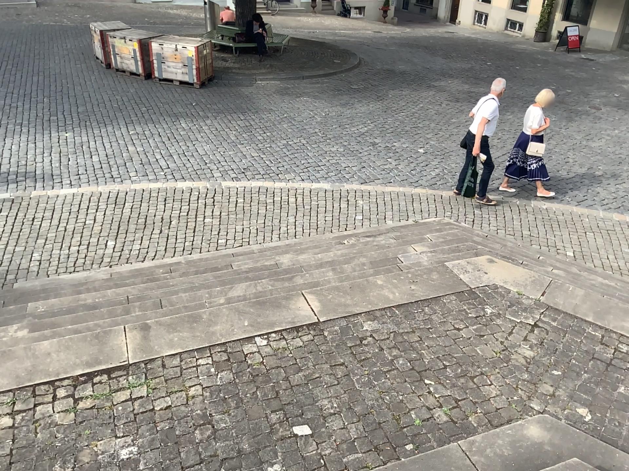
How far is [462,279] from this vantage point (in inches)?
153

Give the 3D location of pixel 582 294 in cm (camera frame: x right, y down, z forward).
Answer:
(196, 42, 374)

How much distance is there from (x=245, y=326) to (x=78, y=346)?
3.30 feet

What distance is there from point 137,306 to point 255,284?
0.93 metres

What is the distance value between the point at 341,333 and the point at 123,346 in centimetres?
134

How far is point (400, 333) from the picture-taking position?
3.33 meters

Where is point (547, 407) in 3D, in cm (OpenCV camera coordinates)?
(129, 93, 281)

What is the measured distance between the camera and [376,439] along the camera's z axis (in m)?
2.60

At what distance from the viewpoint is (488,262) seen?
4129mm

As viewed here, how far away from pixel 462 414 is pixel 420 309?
3.01 feet

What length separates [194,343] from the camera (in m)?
3.14

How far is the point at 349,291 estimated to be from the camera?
148 inches

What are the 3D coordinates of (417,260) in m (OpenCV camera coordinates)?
(0.93, 0.21, 4.45)

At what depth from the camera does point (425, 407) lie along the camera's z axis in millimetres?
2805

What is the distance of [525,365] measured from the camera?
3.11m

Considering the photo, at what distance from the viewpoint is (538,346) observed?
128 inches
